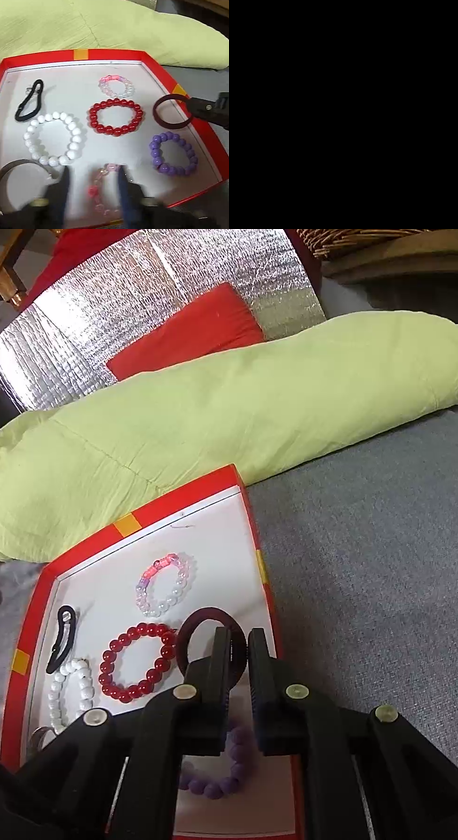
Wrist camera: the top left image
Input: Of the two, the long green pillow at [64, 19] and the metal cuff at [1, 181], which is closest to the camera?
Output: the metal cuff
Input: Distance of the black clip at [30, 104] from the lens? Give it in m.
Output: around 0.203 m
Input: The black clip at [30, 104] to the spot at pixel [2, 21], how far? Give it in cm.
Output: around 18.4 cm
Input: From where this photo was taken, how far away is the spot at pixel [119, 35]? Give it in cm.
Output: around 31.1 cm
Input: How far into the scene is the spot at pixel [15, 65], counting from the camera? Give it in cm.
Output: around 25.2 cm
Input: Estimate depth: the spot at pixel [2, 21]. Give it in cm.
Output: around 22.5 cm
